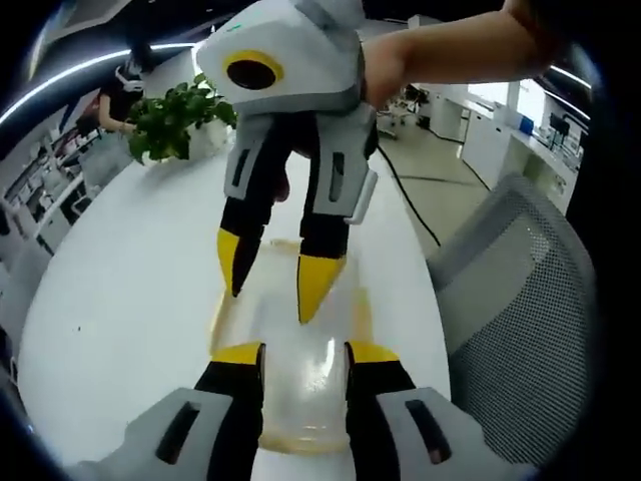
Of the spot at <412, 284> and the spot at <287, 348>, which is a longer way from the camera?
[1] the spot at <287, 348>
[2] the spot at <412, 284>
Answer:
[2]
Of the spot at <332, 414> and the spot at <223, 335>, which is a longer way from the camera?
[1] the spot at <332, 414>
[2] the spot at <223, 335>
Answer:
[2]
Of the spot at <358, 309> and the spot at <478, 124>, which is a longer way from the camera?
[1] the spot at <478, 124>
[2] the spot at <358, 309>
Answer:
[1]
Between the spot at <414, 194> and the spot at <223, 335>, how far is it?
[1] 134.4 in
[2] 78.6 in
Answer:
[2]
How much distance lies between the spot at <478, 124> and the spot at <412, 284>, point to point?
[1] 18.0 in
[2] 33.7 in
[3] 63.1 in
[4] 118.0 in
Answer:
[4]
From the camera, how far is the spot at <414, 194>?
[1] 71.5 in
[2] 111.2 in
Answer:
[1]
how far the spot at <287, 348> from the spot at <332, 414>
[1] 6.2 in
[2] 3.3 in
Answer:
[2]
